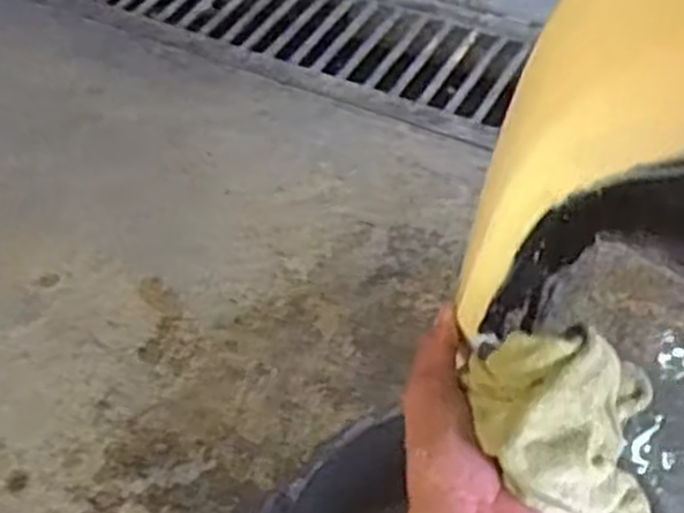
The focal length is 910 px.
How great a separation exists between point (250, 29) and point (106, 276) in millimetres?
583

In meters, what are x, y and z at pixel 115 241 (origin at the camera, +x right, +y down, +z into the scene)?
(-0.301, -0.020, 1.222)

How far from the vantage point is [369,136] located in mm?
1347

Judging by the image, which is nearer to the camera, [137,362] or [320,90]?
[137,362]

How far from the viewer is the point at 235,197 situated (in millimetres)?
1268

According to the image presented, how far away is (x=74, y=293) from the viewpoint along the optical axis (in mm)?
1191

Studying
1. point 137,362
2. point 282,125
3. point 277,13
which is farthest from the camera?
point 277,13

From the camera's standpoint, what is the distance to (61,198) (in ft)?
4.14

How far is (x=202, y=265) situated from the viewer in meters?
1.19

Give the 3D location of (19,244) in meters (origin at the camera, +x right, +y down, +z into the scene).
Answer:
(-0.427, -0.016, 1.221)

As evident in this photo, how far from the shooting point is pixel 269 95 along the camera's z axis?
4.709 feet

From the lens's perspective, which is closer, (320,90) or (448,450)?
(448,450)

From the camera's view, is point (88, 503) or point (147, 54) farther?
point (147, 54)

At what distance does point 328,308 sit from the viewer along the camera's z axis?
1.13 m

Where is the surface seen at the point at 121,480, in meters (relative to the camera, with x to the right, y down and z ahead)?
(-0.238, 0.242, 0.997)

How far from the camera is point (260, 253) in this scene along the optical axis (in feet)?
3.92

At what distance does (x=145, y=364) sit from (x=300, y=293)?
20.8cm

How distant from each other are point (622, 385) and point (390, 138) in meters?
0.91

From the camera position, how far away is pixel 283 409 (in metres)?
1.04

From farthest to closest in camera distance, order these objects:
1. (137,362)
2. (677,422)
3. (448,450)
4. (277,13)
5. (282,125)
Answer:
(277,13)
(282,125)
(137,362)
(677,422)
(448,450)

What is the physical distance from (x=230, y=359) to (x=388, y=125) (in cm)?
47.5

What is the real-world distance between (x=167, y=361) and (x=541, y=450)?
0.74 m

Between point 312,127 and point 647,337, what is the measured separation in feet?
1.93
